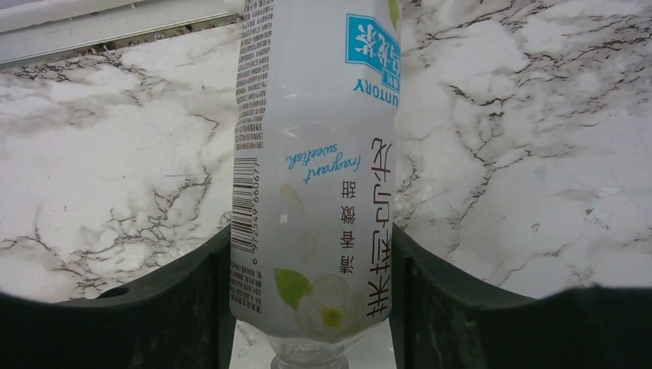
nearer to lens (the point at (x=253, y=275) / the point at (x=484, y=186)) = The point at (x=253, y=275).
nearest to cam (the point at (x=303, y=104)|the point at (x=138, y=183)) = The point at (x=303, y=104).
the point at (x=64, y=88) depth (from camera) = 17 cm.
